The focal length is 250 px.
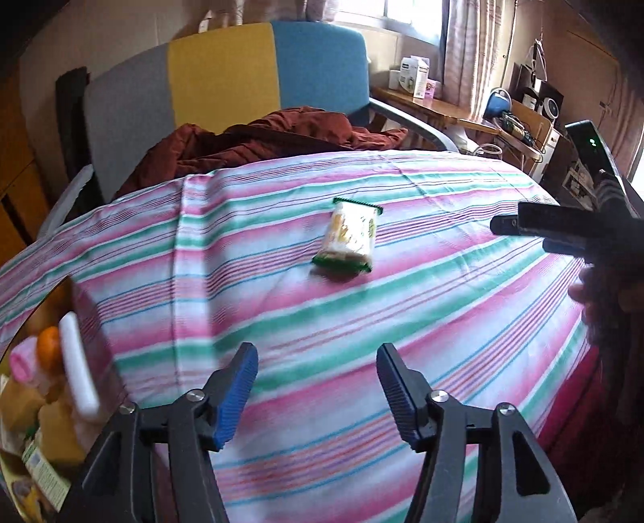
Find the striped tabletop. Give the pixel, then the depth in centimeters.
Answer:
(442,322), 20.7 centimeters

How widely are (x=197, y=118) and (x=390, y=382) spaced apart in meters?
0.936

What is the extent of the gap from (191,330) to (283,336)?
0.084 meters

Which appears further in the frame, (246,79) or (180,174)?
(246,79)

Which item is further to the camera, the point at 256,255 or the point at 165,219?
the point at 165,219

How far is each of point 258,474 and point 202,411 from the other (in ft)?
0.359

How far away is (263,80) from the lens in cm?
63.9

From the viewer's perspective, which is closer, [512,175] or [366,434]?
[366,434]

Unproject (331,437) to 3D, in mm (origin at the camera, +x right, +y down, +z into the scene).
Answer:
(10, 107, 146)

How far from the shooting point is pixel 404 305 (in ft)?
0.715

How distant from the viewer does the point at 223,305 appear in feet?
0.700

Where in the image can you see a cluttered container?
[44,402]

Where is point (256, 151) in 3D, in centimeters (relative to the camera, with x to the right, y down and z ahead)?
(-12.4, -26.6, 44.6)

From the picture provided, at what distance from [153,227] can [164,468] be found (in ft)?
0.936

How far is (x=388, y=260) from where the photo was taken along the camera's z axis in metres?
0.254

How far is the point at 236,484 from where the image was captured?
123 millimetres

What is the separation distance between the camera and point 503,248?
0.284 meters

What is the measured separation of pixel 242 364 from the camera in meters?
0.097

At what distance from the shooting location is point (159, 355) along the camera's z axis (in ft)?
0.578
